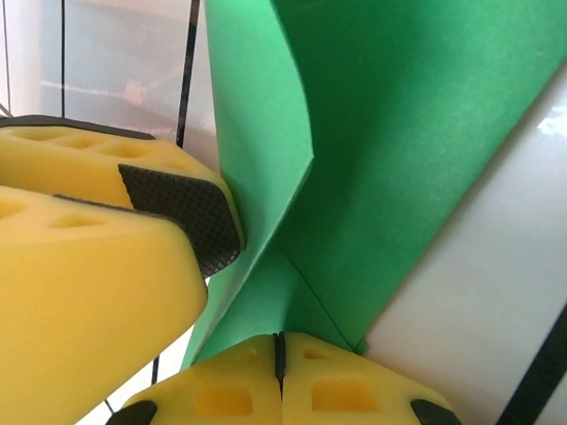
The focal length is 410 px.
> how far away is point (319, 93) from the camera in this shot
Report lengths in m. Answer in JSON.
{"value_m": 0.078}
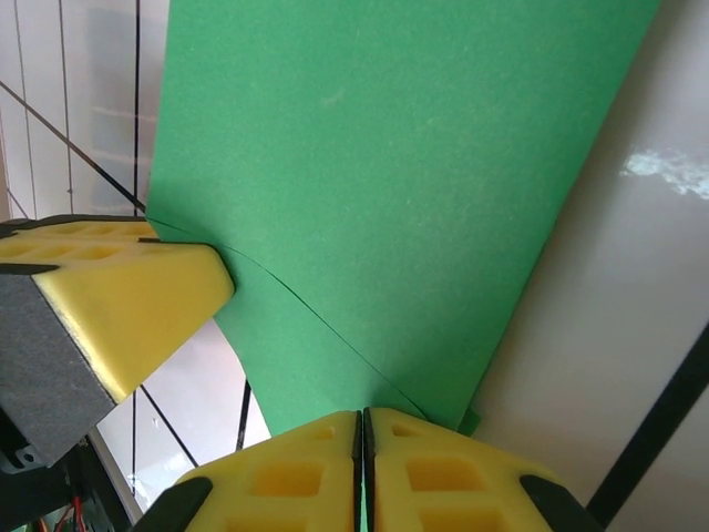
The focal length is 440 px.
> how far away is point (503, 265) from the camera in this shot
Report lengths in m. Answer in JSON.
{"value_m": 0.075}
